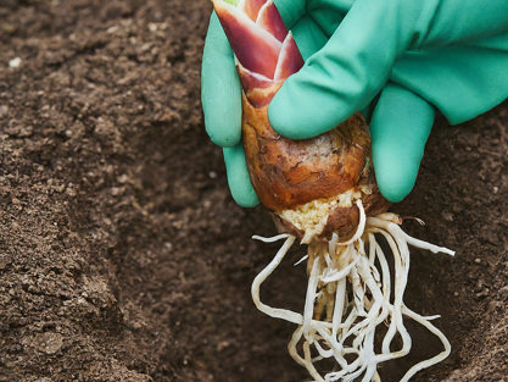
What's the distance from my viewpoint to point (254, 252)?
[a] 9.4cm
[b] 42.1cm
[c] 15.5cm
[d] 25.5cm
b
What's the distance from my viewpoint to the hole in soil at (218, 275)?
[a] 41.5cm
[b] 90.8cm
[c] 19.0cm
a
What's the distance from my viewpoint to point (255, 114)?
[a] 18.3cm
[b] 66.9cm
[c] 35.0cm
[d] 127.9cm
c
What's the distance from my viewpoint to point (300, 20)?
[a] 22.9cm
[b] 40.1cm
b
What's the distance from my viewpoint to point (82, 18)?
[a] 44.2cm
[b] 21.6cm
a
